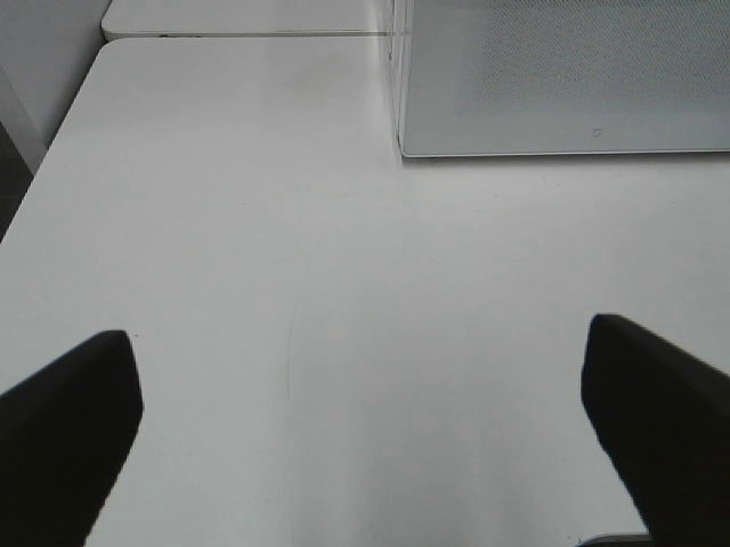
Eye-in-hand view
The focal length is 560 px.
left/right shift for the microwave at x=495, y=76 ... 4.5 in right
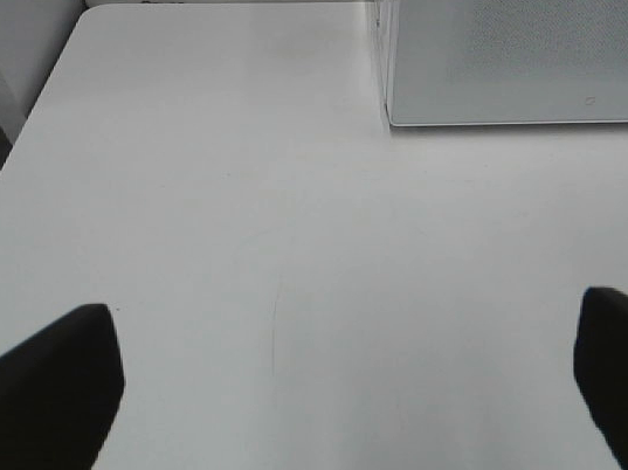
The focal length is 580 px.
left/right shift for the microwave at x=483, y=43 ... 4.4 in right
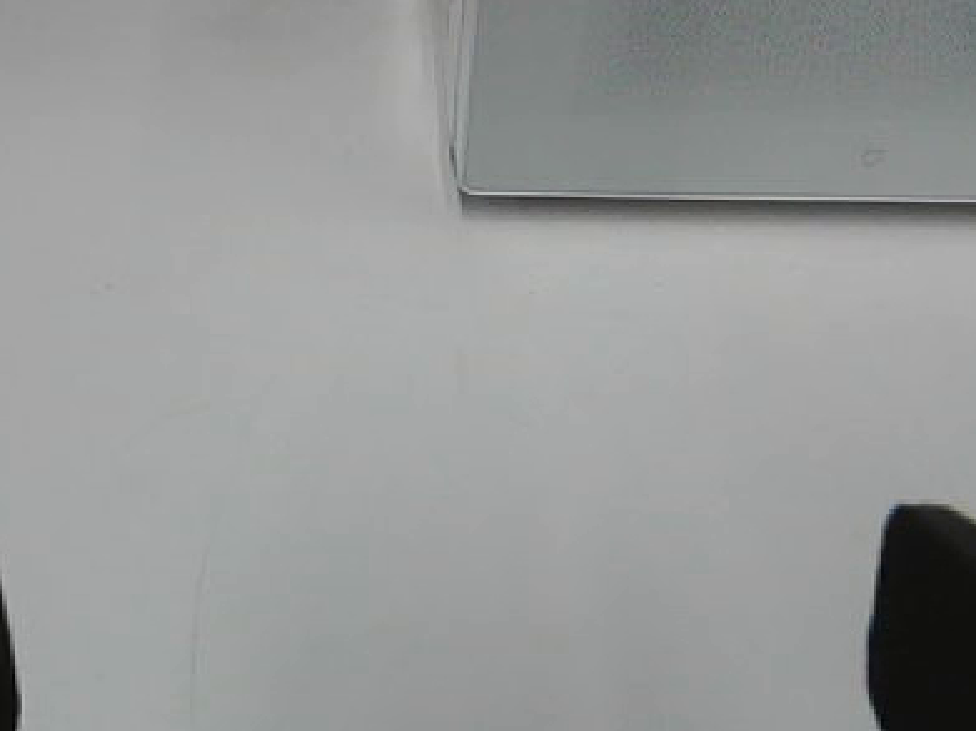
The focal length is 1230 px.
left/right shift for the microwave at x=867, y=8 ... 6.5 in right
